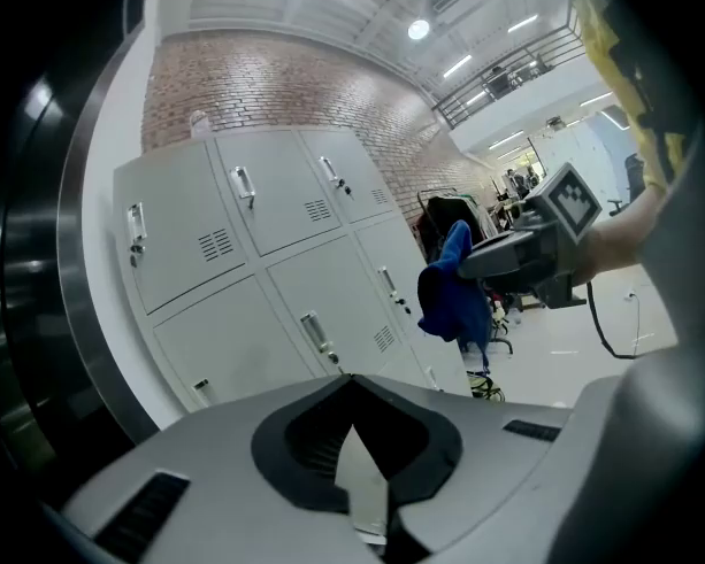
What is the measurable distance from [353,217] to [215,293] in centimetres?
45.4

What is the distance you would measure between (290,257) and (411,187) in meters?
1.625

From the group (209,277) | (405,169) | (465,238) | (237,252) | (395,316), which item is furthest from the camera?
(405,169)

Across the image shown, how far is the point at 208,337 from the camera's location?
301 millimetres

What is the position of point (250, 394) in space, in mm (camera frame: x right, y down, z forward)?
(-233, 254, 318)

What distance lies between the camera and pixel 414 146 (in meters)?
1.882

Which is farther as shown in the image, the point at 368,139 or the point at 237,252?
the point at 368,139

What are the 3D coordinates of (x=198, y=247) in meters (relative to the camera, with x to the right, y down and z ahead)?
(-0.350, -0.080, 0.317)

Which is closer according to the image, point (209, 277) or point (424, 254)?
point (209, 277)

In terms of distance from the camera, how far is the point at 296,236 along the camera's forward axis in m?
0.448

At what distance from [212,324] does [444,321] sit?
43.3cm

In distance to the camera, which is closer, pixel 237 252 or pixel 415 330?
pixel 237 252

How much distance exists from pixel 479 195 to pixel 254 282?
4.513 m

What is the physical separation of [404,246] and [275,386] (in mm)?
632

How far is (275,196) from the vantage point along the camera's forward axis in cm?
43.4

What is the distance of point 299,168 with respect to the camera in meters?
0.487

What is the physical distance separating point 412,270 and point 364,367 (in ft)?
1.331

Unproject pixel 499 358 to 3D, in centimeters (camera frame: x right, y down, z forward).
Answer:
(127.7, 66.6, 115.5)

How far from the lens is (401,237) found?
2.197ft

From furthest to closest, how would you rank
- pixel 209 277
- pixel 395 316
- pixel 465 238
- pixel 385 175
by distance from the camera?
1. pixel 385 175
2. pixel 395 316
3. pixel 209 277
4. pixel 465 238

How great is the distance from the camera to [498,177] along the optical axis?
4166 mm

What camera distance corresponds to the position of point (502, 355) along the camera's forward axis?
45.94 inches

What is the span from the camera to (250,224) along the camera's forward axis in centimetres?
38.8
